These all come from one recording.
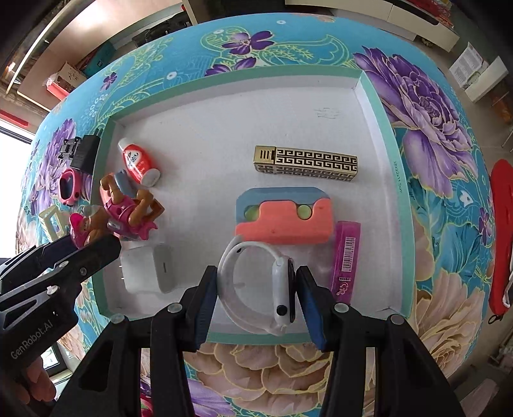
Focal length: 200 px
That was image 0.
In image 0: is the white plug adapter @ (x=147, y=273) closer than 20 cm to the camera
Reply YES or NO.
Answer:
YES.
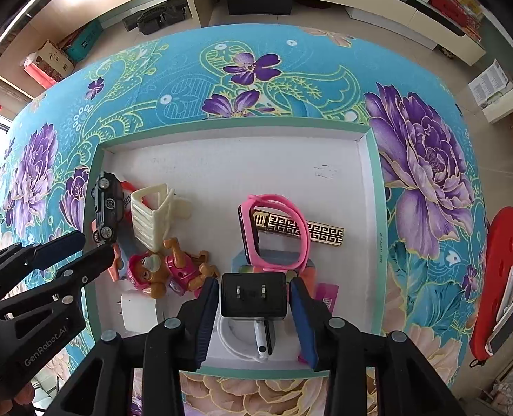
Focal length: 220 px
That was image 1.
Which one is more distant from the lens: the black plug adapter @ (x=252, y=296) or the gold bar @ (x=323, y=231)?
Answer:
gold bar
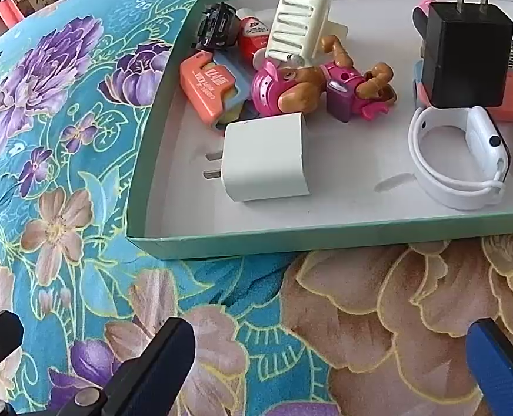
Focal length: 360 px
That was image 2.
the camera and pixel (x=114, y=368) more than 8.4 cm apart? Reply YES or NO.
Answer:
YES.
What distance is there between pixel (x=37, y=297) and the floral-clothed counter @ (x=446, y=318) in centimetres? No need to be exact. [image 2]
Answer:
25
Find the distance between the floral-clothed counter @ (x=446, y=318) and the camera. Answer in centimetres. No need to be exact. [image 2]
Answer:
14
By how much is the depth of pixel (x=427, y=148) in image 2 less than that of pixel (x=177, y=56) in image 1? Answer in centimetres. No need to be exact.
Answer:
4
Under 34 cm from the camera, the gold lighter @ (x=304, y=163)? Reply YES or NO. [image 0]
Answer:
YES.
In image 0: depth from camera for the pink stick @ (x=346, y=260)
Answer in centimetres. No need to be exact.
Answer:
14
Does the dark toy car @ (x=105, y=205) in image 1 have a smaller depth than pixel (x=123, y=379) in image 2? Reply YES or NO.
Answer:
NO.
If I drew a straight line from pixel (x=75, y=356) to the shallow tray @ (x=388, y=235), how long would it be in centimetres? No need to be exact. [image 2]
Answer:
19
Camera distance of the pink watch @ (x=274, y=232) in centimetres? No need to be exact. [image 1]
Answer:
18
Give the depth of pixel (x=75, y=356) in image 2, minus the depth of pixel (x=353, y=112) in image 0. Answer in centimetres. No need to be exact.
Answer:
3
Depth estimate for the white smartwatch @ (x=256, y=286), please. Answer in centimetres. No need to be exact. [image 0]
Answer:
15
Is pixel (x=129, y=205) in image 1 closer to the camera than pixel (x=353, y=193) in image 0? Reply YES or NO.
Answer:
NO.
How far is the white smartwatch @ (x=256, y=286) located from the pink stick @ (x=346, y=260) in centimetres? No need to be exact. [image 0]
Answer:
7
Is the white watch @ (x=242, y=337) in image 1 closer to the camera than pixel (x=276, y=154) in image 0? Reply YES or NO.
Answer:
NO.
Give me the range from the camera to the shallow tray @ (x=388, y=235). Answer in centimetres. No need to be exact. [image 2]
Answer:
15
